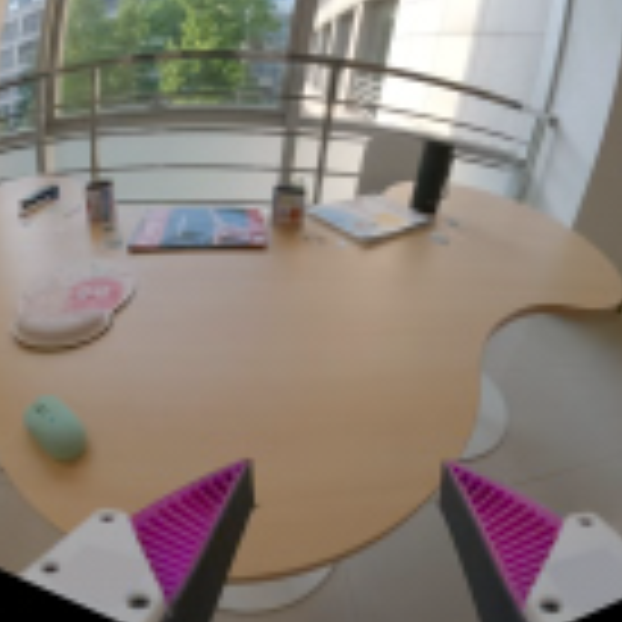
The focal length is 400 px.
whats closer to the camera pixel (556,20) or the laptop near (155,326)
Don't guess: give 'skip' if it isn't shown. skip
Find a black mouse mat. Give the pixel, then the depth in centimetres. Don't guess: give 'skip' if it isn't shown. skip
If I'm looking through this camera, how far away is pixel (615,147)? I need it in centimetres. A rough figure will do. 158 centimeters
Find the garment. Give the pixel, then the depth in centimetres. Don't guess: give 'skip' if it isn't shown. skip
At what distance from the camera does pixel (315,401) appear? I need it in centimetres. A rough figure will do. 47 centimeters
Pick the nearer of pixel (156,65) and the big wooden table near (292,338). Don't guess: give 'skip' if it isn't shown. the big wooden table near (292,338)
Depth reading at the small teal mouse? I need it in centimetres. A rough figure will do. Don't guess: give 'skip' if it isn't shown. 35 centimeters
